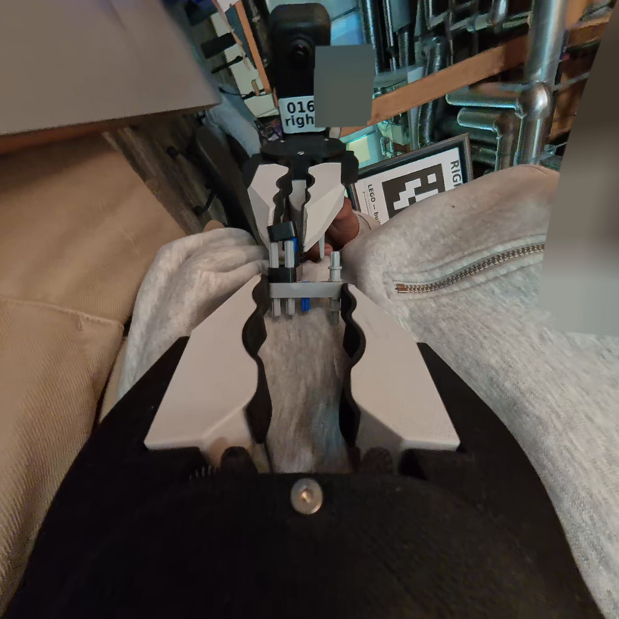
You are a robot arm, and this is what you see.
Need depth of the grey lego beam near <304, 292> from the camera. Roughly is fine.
6 inches.
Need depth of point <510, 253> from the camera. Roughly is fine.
6 inches.
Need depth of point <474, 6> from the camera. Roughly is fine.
114 inches.
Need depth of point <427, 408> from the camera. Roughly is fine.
3 inches.
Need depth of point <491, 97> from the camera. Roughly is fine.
89 inches.
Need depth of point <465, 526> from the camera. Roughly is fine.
2 inches.
